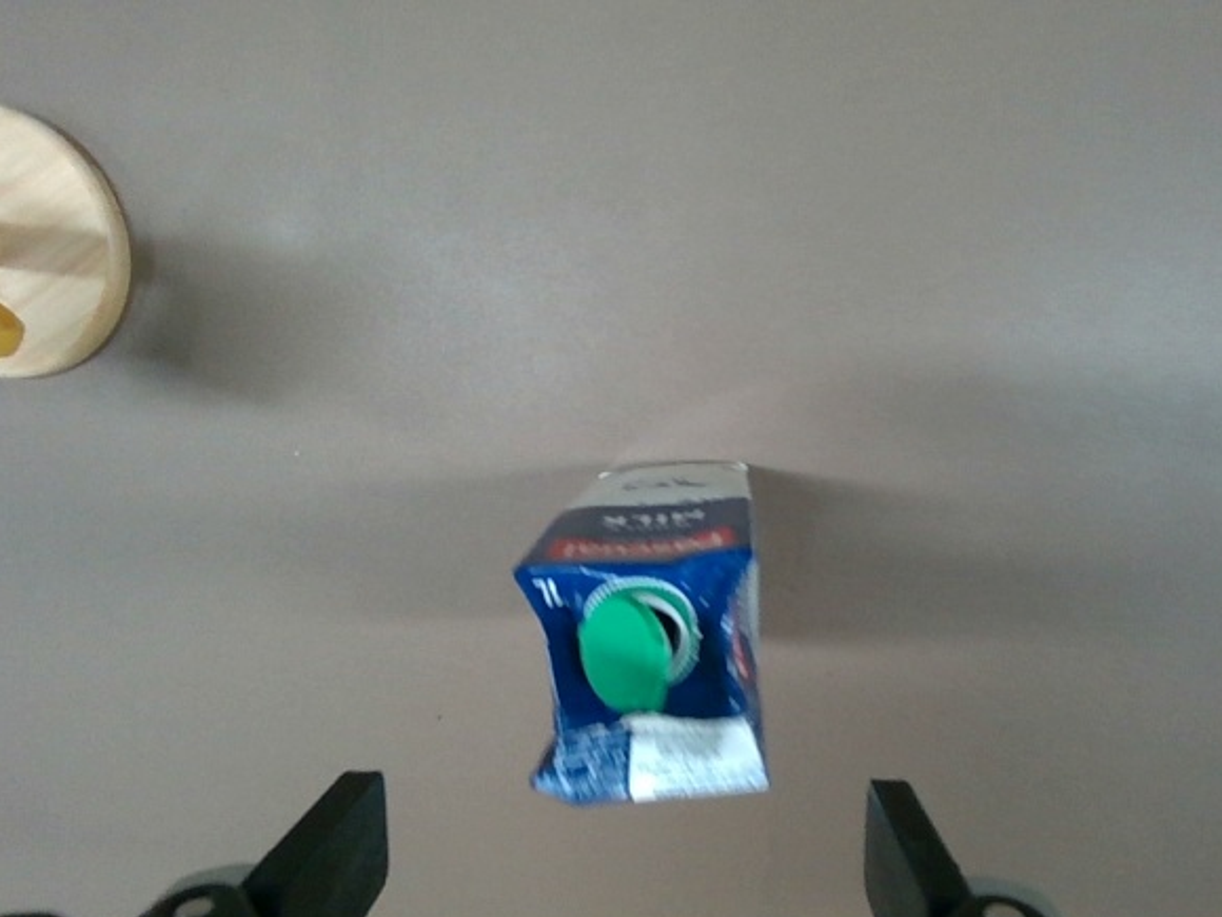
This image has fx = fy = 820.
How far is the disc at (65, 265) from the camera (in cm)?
38.5
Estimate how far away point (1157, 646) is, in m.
0.421
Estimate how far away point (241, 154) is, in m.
0.393
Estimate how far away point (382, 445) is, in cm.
41.8
